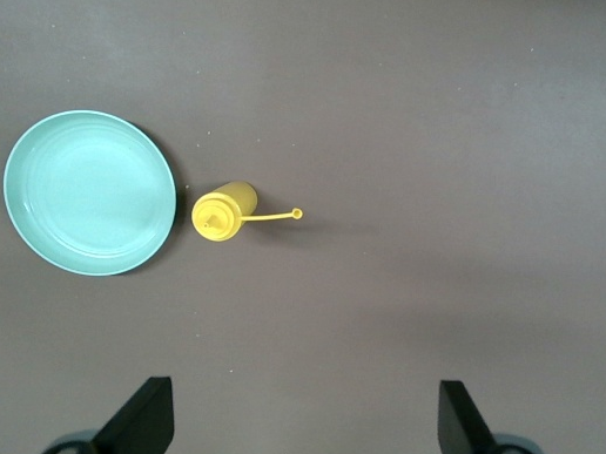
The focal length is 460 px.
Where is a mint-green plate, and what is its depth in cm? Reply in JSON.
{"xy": [87, 182], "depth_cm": 55.1}
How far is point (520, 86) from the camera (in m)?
0.566
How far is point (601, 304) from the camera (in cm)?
63.1
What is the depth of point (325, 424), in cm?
64.0
